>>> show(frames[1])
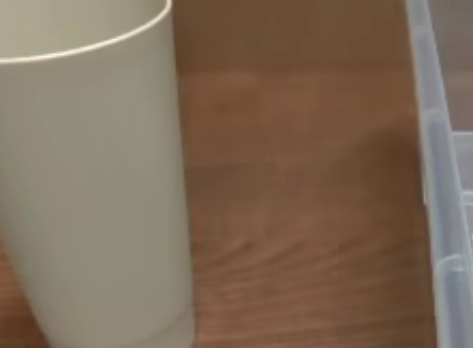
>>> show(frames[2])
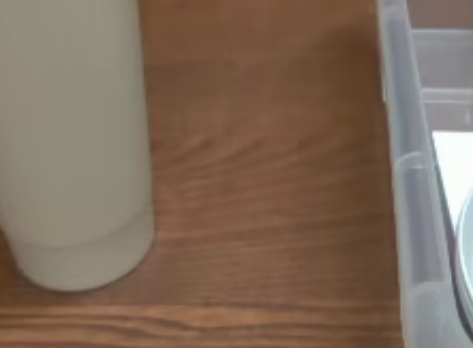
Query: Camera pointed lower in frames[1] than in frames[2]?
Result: No.
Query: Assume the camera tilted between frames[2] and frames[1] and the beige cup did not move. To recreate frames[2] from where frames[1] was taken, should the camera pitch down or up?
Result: Down.
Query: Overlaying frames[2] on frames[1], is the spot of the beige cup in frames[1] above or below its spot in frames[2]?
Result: Below.
